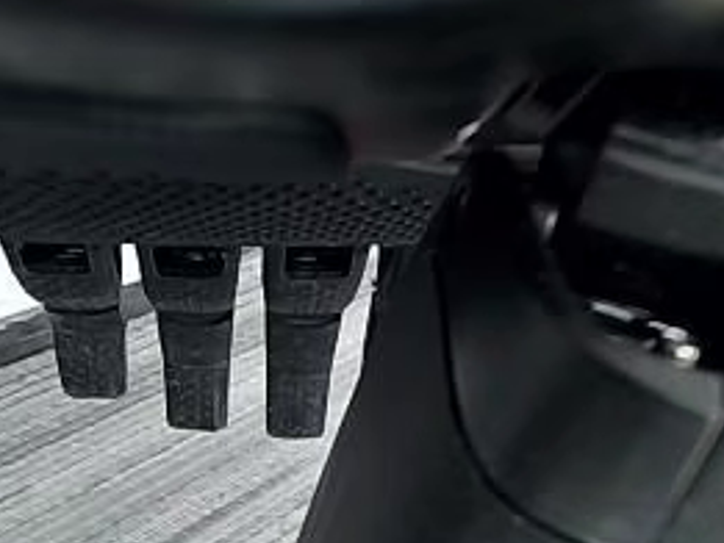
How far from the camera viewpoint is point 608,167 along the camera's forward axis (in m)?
0.061

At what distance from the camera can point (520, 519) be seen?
2.17 inches

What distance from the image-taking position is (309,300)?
0.118 metres

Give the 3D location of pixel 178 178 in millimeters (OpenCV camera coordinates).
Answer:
(-16, -8, 73)

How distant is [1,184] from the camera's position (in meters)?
0.075

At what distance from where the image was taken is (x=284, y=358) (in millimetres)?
140

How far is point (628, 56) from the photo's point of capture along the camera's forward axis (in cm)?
6.0

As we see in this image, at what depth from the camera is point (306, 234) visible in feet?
0.278

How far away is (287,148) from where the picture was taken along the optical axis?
0.067m

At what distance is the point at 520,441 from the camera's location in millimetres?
55

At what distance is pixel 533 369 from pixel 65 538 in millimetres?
637

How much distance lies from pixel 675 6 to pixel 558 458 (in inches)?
1.13

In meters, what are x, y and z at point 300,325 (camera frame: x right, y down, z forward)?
(-0.009, 0.008, 0.128)

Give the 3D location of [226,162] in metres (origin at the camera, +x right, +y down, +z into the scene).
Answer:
(-0.011, -0.009, 0.069)

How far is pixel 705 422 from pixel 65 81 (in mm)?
48
